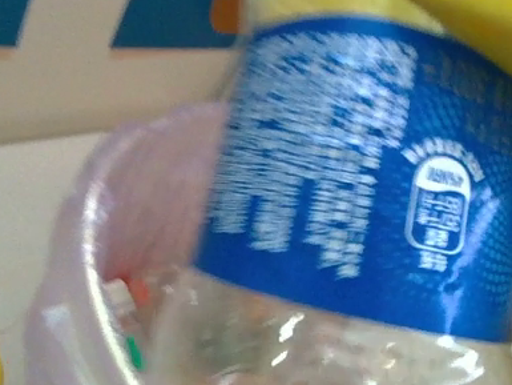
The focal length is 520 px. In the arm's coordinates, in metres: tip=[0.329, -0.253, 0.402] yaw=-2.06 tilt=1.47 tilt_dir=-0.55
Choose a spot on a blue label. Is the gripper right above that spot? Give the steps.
Blue label: at (379, 144)
Going straight down, the gripper lands at: (260, 355)
Error right in the image ≈ -0.006 m (as if seen from straight overhead; perspective puts the point's pixel right of the landing spot)
Error up in the image ≈ 0.000 m
Image right, in the arm's axes = (cos(yaw), sin(yaw)) = (cos(-2.06), sin(-2.06)) = (-0.470, -0.883)
Image up, in the arm's axes = (-sin(yaw), cos(yaw)) = (0.883, -0.470)
Move = error right × image right + error up × image up = -0.006 × (-0.470, -0.883) + 0.000 × (0.883, -0.470) = (0.003, 0.005) m
Target = tip + move = (0.329, -0.253) + (0.003, 0.005) = (0.332, -0.248) m
Length of the move = √(0.003² + 0.005²) = 0.006 m
Lined up (within 0.02 m)? 0.006 < 0.02, so yes
